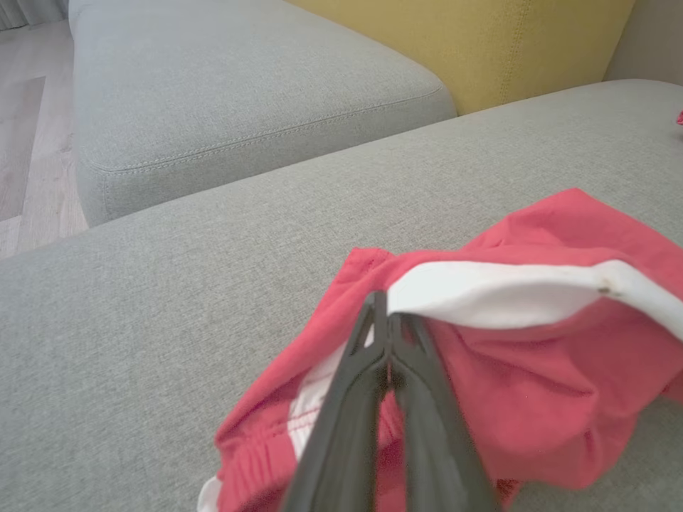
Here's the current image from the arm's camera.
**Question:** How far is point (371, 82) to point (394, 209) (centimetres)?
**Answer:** 35.4

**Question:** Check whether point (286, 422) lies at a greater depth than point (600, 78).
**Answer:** Nope.

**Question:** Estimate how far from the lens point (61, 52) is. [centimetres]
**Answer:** 202.3

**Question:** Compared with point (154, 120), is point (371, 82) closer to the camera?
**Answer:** Nope.

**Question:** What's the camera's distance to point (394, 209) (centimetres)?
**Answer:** 25.5

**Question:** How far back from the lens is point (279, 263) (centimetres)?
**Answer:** 22.5

